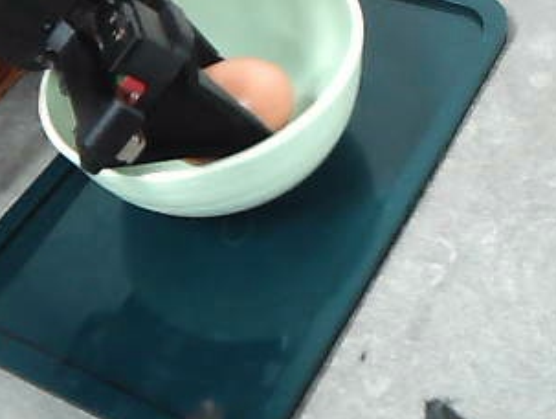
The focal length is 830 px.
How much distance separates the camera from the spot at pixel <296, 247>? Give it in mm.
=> about 344 mm
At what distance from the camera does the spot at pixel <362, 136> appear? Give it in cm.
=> about 37.5 cm
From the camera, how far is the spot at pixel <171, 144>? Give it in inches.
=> about 12.4 in
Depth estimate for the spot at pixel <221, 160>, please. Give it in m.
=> about 0.295 m
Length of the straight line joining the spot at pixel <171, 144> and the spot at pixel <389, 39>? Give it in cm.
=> about 14.9 cm
